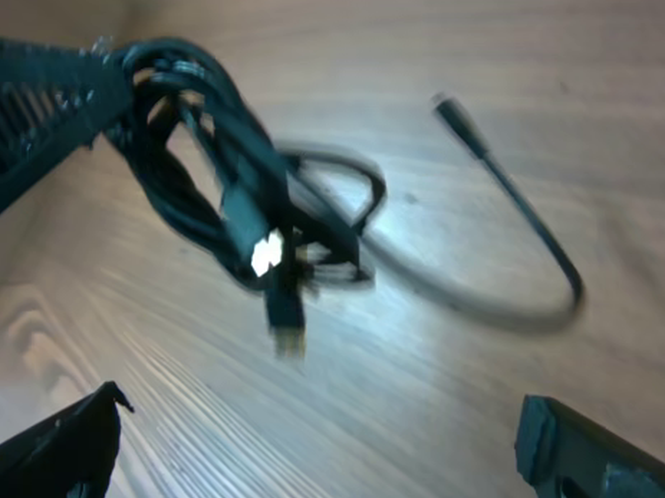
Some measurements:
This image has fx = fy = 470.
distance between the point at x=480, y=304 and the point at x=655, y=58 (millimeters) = 206
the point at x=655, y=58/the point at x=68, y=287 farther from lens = point at x=68, y=287
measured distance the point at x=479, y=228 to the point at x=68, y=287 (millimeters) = 613
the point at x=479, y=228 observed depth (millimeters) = 353
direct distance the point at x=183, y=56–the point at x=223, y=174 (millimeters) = 49
